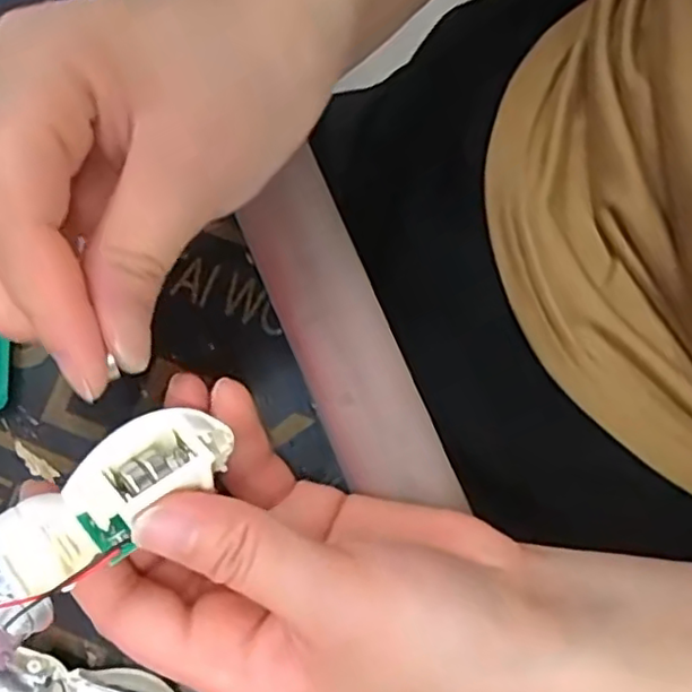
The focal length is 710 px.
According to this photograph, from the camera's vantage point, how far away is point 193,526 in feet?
0.53

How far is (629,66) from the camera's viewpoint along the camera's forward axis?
0.32 m

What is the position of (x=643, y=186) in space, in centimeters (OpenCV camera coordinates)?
(11.0, -5.8, 30.5)

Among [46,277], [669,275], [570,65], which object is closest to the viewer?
[46,277]

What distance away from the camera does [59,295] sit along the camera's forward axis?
0.15 m

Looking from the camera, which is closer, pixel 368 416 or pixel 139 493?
pixel 139 493

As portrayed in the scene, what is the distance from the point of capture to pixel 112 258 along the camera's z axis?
0.17m

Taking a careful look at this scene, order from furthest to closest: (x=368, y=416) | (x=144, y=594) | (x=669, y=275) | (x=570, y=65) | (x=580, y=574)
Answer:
(x=570, y=65) > (x=669, y=275) > (x=368, y=416) > (x=580, y=574) > (x=144, y=594)

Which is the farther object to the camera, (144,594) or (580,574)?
(580,574)

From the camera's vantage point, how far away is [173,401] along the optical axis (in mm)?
185

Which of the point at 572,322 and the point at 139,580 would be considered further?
the point at 572,322

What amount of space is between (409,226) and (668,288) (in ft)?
0.37

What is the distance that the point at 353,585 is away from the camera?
0.525ft

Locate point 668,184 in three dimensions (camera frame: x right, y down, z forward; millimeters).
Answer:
(116, -56, 297)

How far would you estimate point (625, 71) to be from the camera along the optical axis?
325 millimetres

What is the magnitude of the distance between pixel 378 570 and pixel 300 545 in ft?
0.06

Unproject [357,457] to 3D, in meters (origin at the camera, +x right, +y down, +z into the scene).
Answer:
(0.003, 0.037, 0.232)

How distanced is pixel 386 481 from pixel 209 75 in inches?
5.05

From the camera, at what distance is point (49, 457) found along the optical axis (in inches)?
9.17

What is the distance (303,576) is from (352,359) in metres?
0.09

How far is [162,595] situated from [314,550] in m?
0.04

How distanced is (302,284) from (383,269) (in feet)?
0.35

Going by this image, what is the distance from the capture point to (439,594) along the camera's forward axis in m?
0.16
